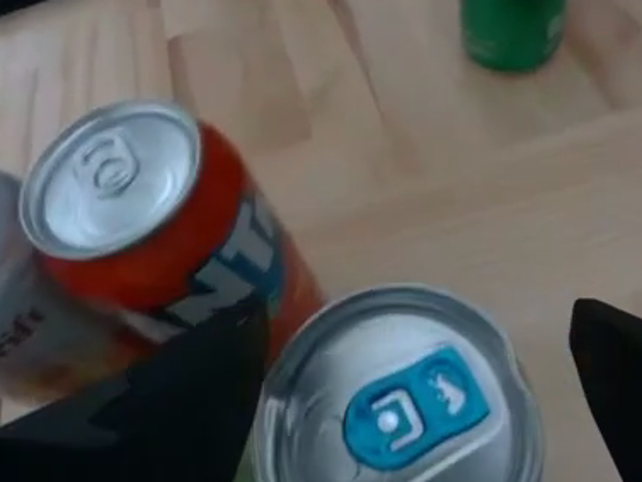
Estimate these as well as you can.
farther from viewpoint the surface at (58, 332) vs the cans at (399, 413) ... The surface at (58, 332)
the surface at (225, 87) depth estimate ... 0.411 meters
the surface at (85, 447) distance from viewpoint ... 0.052 meters
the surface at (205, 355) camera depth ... 0.079 meters
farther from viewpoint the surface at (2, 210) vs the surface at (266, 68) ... The surface at (266, 68)
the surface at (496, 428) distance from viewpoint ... 0.093 meters
